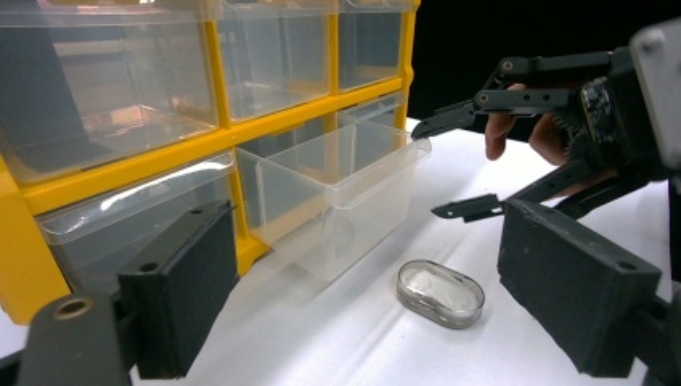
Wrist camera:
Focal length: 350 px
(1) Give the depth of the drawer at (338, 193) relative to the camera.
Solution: 205 mm.
